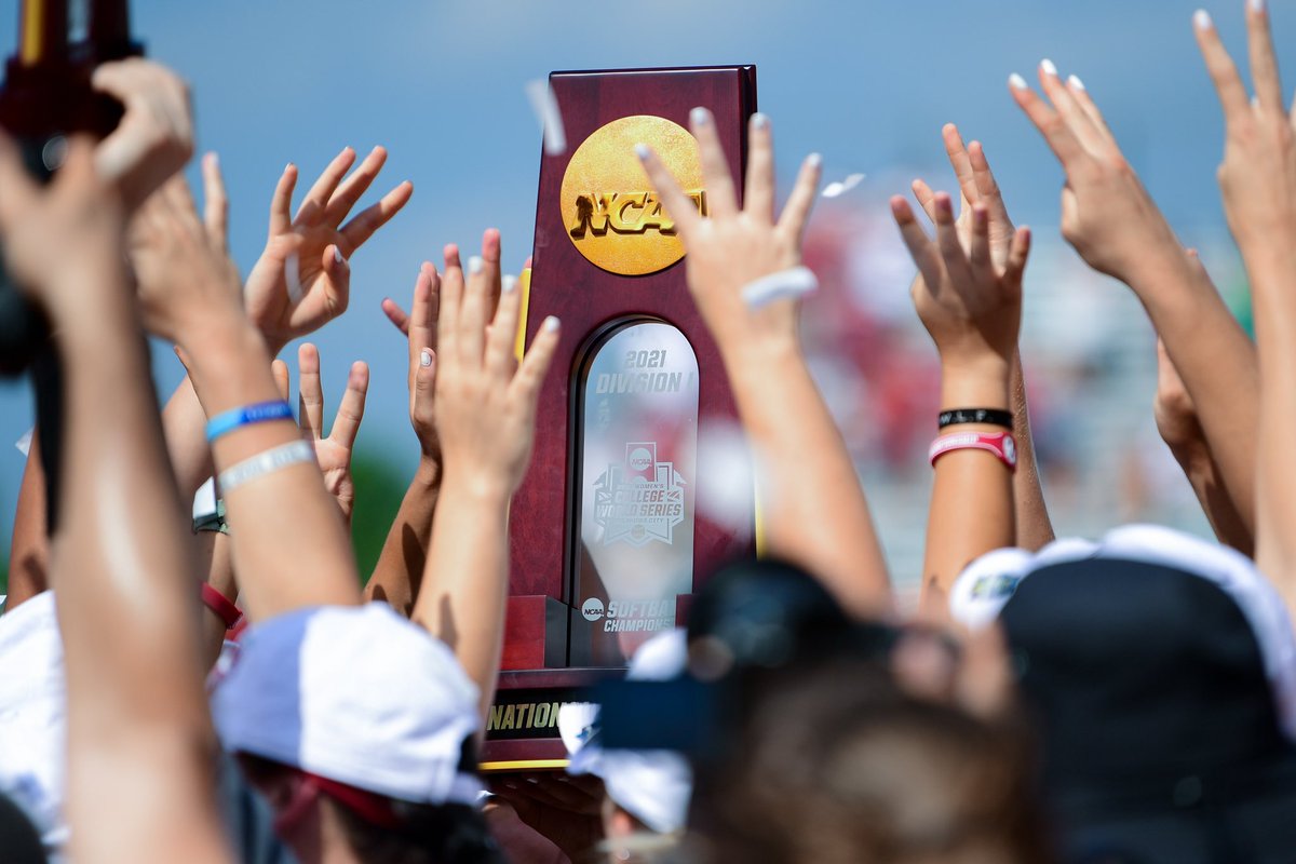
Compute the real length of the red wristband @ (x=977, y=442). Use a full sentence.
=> The maximum extent of the red wristband @ (x=977, y=442) is roughly 7 cm.
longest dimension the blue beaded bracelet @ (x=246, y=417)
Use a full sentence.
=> The longest side of the blue beaded bracelet @ (x=246, y=417) is approximately 6 cm.
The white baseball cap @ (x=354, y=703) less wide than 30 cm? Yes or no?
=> Yes
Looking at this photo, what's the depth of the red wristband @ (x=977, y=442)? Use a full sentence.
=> The range from the camera to the red wristband @ (x=977, y=442) is 182 cm.
